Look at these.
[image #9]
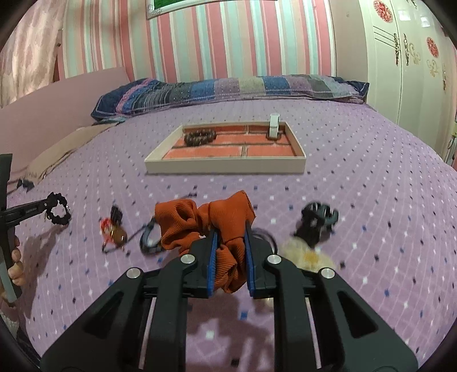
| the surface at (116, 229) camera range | 22.4cm |
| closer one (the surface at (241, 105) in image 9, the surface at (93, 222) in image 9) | The surface at (93, 222) in image 9 |
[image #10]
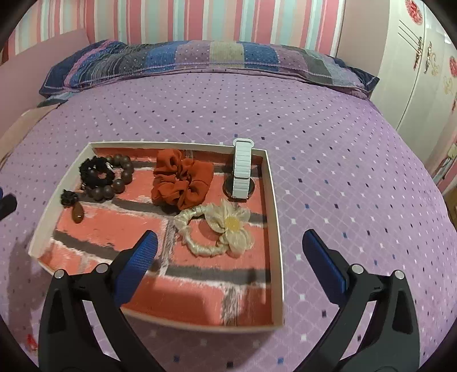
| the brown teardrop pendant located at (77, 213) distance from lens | 18.9cm |
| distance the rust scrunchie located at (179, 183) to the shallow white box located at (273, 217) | 11.6cm |
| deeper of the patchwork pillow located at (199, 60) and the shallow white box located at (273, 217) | The patchwork pillow |
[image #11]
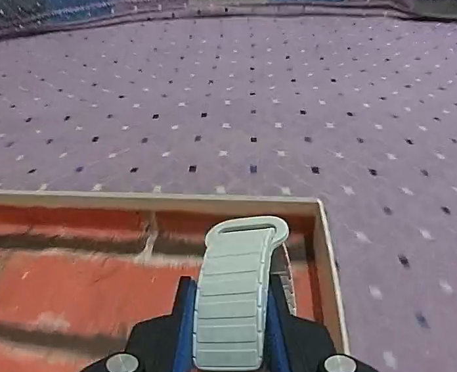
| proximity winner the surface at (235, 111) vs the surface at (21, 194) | The surface at (21, 194) |
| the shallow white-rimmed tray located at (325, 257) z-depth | 24.0cm |
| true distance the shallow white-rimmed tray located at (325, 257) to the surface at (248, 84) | 31.5cm |
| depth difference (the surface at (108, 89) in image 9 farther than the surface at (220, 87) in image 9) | 23.4cm |
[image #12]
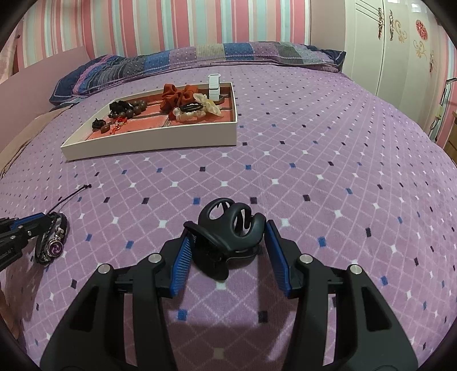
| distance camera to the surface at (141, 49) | 118.2cm |
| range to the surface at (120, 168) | 20.9cm |
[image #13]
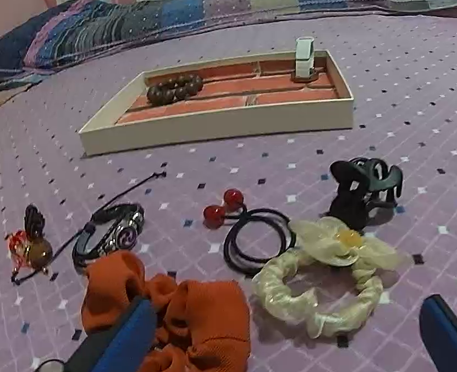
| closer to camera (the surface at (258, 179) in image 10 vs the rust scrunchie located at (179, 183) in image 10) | The rust scrunchie located at (179, 183) in image 10 |
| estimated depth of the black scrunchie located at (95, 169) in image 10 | 23.1cm |
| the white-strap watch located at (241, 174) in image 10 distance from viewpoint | 22.2cm |
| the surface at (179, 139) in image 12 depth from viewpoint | 22.5cm |
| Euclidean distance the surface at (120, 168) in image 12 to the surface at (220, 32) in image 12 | 161.3cm |
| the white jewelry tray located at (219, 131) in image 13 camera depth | 37.5cm |
